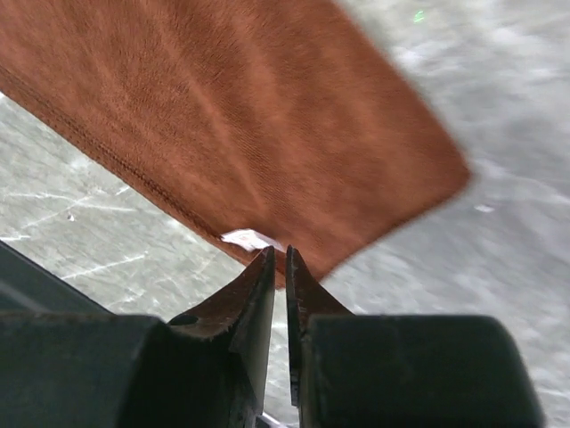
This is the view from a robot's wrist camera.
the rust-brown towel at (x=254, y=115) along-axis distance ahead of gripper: 0.069 meters
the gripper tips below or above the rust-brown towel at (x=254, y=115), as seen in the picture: below
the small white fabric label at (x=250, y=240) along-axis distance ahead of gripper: 0.048 meters
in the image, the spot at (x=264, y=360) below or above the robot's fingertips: below
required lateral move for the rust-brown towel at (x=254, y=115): left
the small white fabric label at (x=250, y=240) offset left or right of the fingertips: left: 0.021 meters
